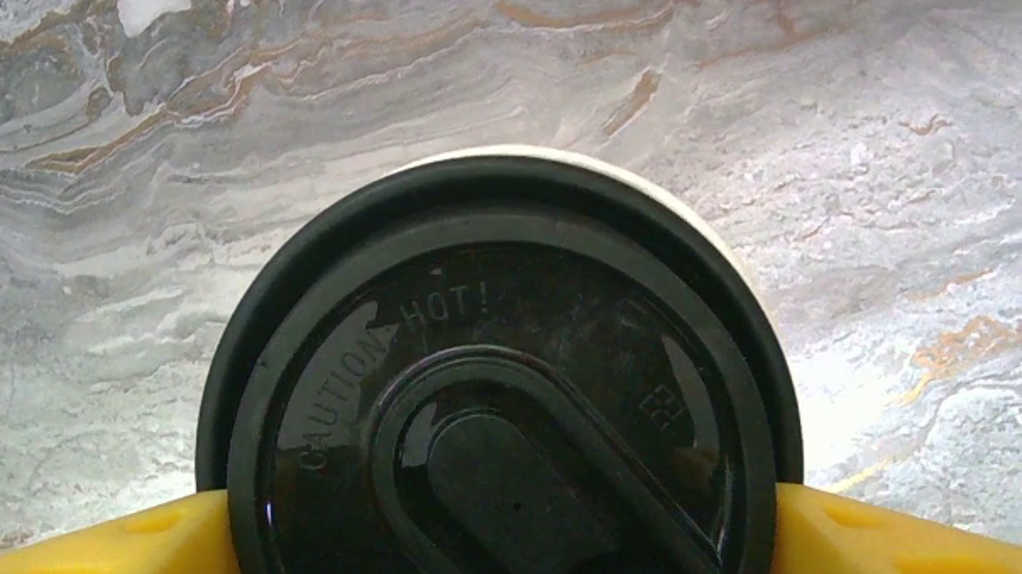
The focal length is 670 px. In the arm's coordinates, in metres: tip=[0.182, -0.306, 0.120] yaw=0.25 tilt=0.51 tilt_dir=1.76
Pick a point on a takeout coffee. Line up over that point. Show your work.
Takeout coffee: at (498, 429)
Where the gripper would land: (498, 526)
Error right in the picture ≈ 0.000 m
Error up in the picture ≈ 0.016 m
Picture right, in the arm's axes = (cos(yaw), sin(yaw)) = (cos(0.25), sin(0.25)) = (0.969, 0.247)
Picture up, in the arm's axes = (-sin(yaw), cos(yaw)) = (-0.247, 0.969)
Move = error right · picture right + error up · picture up = 0.000 · (0.969, 0.247) + 0.016 · (-0.247, 0.969) = (-0.004, 0.016) m
New position = tip + move = (0.182, -0.306) + (-0.004, 0.016) = (0.178, -0.290) m
Length of the move = √((-0.004)² + 0.016²) = 0.016 m
Lined up before moving (within 0.02 m)? 0.016 < 0.02, so yes
